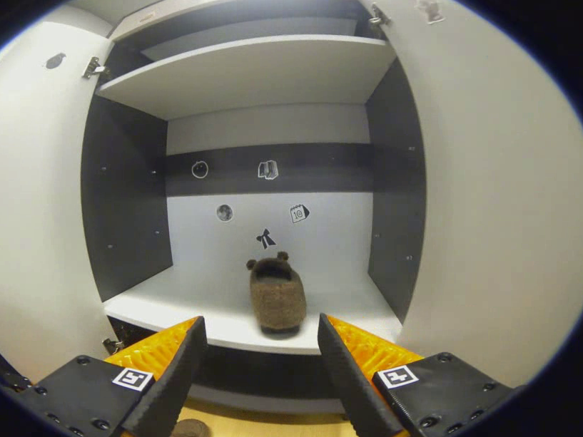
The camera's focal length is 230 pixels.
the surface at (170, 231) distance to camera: 21.0 inches
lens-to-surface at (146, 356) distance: 2.9 inches
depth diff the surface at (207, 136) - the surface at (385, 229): 4.1 inches
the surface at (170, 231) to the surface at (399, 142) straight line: 21.9 inches
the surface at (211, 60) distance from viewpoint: 10.0 inches
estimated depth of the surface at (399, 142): 12.0 inches
